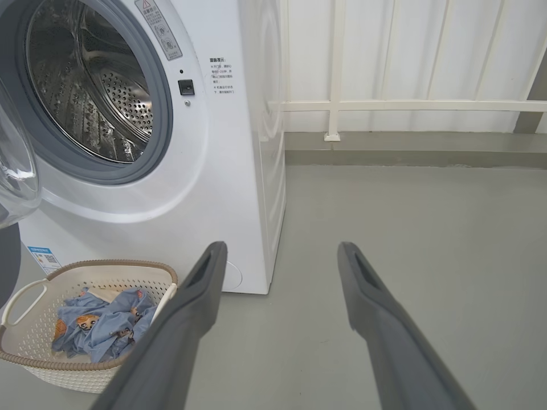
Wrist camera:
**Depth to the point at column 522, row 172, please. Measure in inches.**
Roughly 42.0 inches.

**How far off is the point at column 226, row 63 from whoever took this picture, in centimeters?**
Roughly 36.9 centimeters.

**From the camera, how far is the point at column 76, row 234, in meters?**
Roughly 0.599 meters.

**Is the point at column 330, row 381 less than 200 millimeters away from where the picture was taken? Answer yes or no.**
No.

